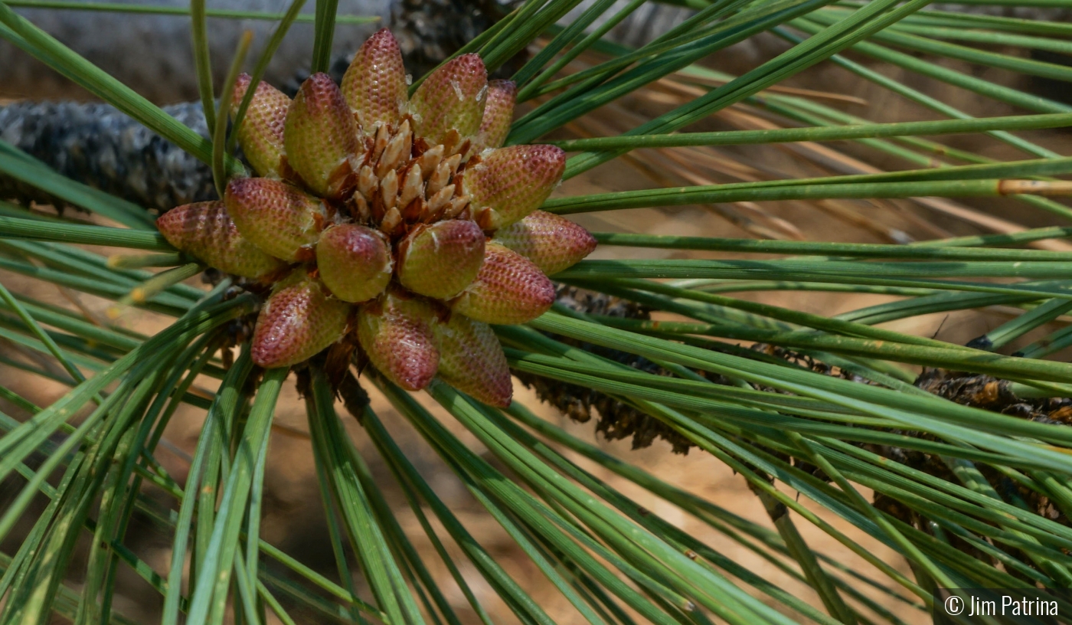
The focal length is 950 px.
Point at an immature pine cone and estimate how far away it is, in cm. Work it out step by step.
Position in the image: (388, 222)
Edges: (173, 209), (571, 264)
Span in pixels = √((571 − 173)² + (264 − 209)²) = 402 px
Actual span ≈ 6.7 cm
Depth = focal length × actual span ÷ span in pixels = 950 × 6.7 ÷ 402 = 15.8 cm
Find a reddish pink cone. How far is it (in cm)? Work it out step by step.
Position in the image: (214, 239)
Edges: (165, 212), (272, 271)
Span in pixels = √((272 − 165)² + (271 − 212)²) = 122 px
Actual span ≈ 2.0 cm
Depth = focal length × actual span ÷ span in pixels = 950 × 2.0 ÷ 122 = 15.6 cm
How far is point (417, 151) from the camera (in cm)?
16.6
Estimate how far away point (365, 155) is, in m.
0.161
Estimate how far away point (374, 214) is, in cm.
16.0
